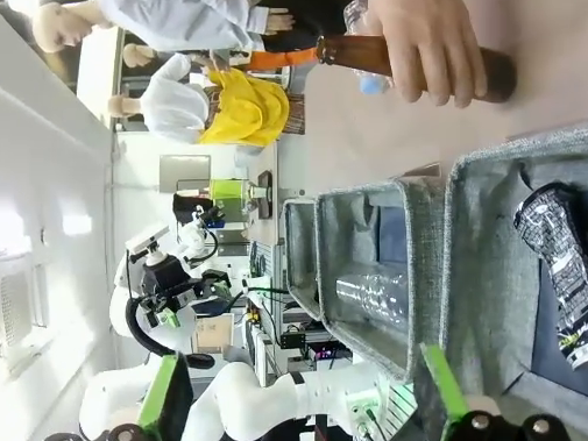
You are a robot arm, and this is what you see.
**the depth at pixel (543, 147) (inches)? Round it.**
9

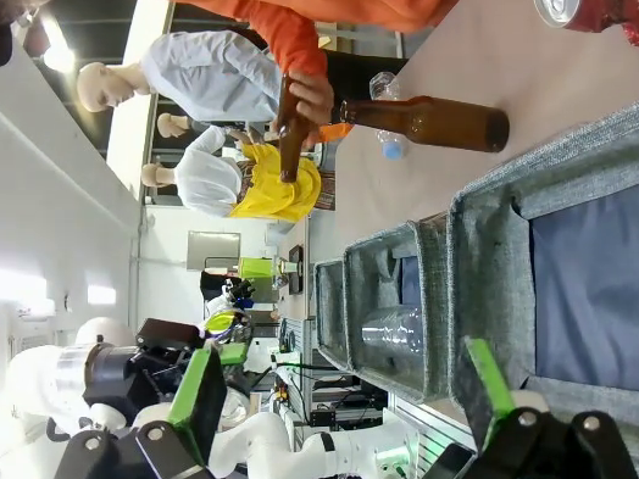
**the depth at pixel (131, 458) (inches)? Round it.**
4

